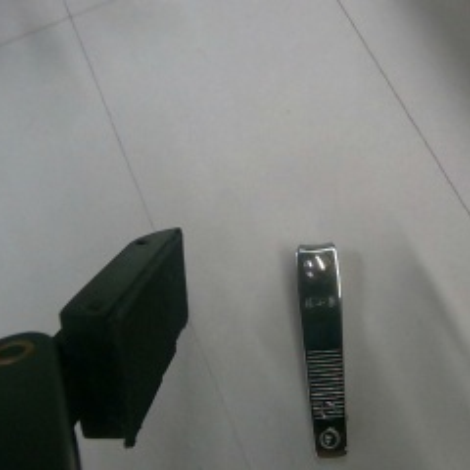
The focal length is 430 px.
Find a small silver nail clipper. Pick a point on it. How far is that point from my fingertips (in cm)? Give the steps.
Where the fingertips would meet: at (330, 259), depth ~ 11.2 cm
Small silver nail clipper: at (320, 353), depth ~ 11.6 cm
Ahead = object depth - fingertip depth = 11.6 - 11.2 = 0.4 cm
Right of the fingertips ~ -0.2 cm
Down from the fingertips ~ 2.6 cm
Total distance = sqrt(ahead**2 + right**2 + down**2) = sqrt(0.4**2 + (-0.2)**2 + 2.6**2) = 2.6 cm
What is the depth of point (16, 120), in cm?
14.8
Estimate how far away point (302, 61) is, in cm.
15.0
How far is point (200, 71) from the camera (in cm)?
15.0
